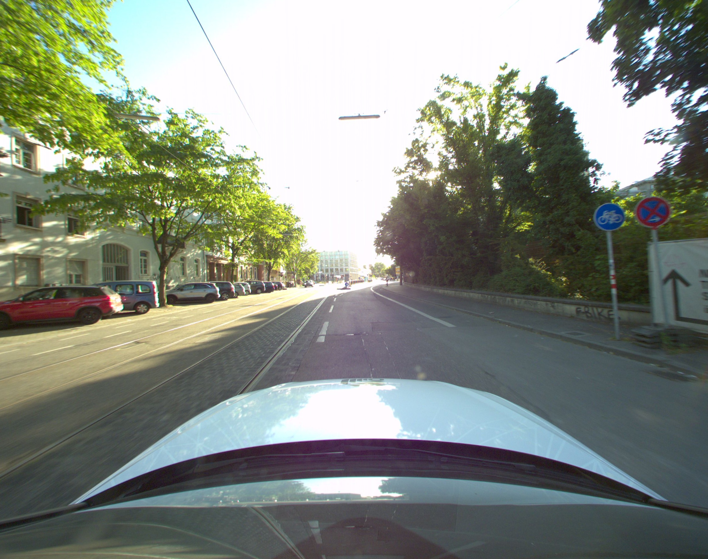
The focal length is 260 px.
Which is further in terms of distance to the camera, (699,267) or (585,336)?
(585,336)

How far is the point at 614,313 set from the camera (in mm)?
7235

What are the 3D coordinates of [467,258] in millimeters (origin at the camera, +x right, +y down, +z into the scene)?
(6474, -1119, 15775)

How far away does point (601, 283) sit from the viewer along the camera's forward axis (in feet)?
26.6

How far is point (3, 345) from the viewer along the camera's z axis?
7864 millimetres

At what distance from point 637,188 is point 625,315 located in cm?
317

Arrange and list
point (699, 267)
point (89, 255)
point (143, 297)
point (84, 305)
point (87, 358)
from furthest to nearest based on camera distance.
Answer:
1. point (89, 255)
2. point (143, 297)
3. point (84, 305)
4. point (87, 358)
5. point (699, 267)

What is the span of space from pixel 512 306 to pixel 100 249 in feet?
83.6

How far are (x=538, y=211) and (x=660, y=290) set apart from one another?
6555 mm

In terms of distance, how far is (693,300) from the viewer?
16.1 feet

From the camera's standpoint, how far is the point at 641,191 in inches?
258

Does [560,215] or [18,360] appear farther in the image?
[560,215]

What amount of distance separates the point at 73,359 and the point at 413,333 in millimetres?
7949

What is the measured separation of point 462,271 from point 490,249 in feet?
9.97

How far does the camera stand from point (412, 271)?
39.9 metres

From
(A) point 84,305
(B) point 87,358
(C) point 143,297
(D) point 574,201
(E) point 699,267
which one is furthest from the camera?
(C) point 143,297

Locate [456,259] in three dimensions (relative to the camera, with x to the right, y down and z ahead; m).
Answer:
(6.32, -1.18, 17.23)

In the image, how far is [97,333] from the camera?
9548 mm

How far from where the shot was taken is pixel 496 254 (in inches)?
590

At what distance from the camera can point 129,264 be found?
814 inches

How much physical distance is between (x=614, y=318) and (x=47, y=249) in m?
25.7

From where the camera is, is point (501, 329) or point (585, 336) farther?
point (501, 329)

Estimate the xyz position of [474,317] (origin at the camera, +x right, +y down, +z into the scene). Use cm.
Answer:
(450, 151, 1031)
